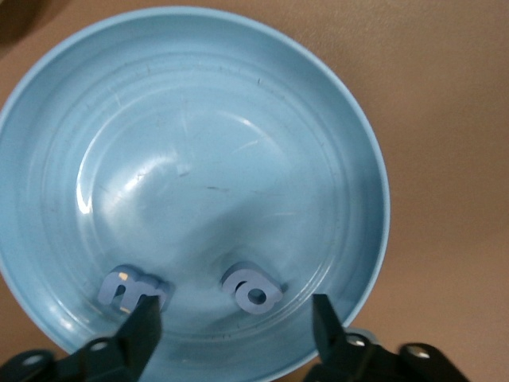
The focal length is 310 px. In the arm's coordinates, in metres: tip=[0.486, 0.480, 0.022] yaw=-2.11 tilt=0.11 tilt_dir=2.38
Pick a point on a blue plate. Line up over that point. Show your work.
Blue plate: at (179, 143)
Going straight down, the gripper lands at: (237, 290)
Offset right in the image ~ -0.030 m
Offset up in the image ~ 0.083 m
Image right, in the arm's axes = (cos(yaw), sin(yaw)) = (cos(-2.11), sin(-2.11)) = (-0.513, -0.858)
Image up, in the arm's axes = (-sin(yaw), cos(yaw)) = (0.858, -0.513)
Move = offset right * image right + offset up * image up = -0.030 * (-0.513, -0.858) + 0.083 * (0.858, -0.513) = (0.087, -0.017) m
Target = tip + move = (0.486, 0.480) + (0.087, -0.017) = (0.573, 0.463) m
Length of the move = sqrt(0.087**2 + (-0.017)**2) = 0.089 m
Lined up before moving (within 0.02 m)? 0.089 >= 0.02, so no
